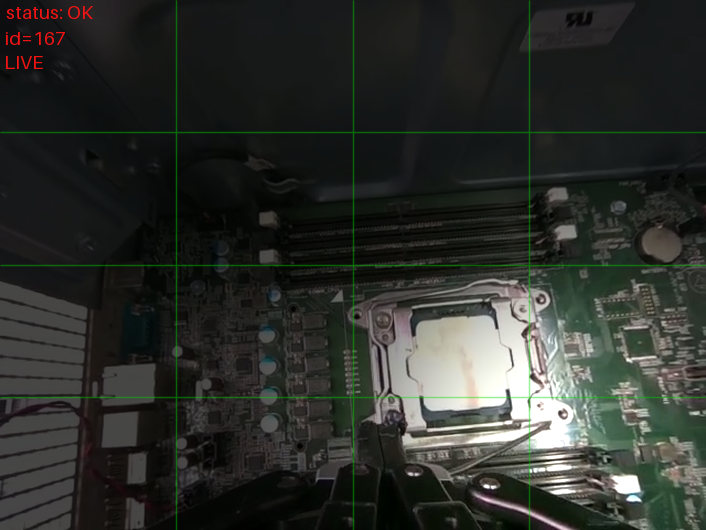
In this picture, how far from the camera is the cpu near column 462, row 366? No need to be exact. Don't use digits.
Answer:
Two hundred eleven millimetres
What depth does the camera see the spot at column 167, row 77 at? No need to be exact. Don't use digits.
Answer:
One hundred forty-six millimetres
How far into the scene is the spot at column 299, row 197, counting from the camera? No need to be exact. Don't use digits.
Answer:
Two hundred thirty-nine millimetres
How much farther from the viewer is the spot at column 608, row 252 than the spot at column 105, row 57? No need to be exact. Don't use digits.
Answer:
Ninety-eight millimetres
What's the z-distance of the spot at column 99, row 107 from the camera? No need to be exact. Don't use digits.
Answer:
One hundred fifty-one millimetres
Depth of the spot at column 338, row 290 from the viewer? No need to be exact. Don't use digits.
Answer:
Two hundred thirty-one millimetres
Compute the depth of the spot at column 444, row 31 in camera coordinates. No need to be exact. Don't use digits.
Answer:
One hundred thirty-six millimetres
